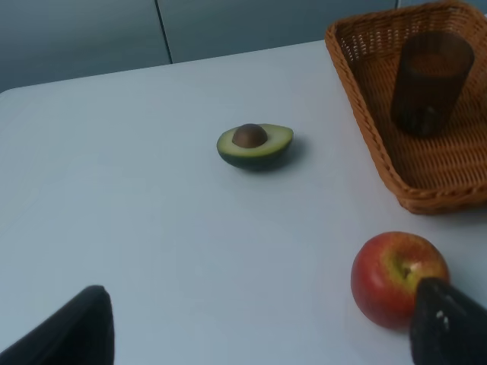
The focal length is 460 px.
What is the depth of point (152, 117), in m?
0.59
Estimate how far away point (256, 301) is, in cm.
43.9
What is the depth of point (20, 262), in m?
0.48
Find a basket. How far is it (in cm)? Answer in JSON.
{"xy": [435, 175], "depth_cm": 49.4}
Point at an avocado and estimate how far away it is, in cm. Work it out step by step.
Position in the image: (249, 146)
Edge pixels: (217, 147), (288, 147)
Size in pixels = 288 - 217 = 71 px
Physical size ~ 7.9 cm
Depth = focal length * physical size / size in pixels = 460 * 7.9 / 71 = 51.2 cm
